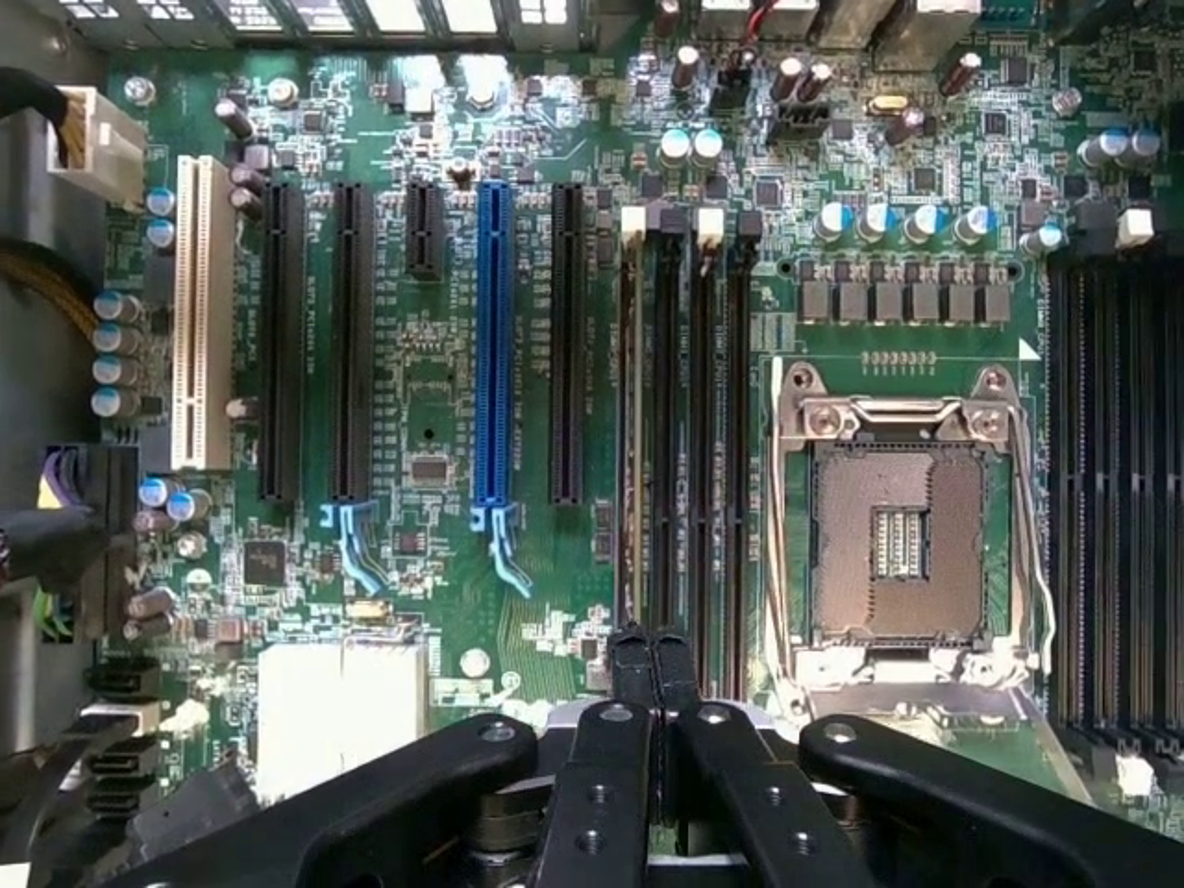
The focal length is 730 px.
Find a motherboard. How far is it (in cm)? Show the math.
Position in the image: (504, 359)
Edges: (104, 418), (1048, 418)
Apparent size = 1048 - 104 = 944 px
Actual size ≈ 27.1 cm
Distance from the camera = focal length * actual size / apparent size = 730 * 27.1 / 944 = 21.0 cm
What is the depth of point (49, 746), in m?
0.200
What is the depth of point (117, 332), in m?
0.201
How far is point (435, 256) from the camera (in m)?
0.204
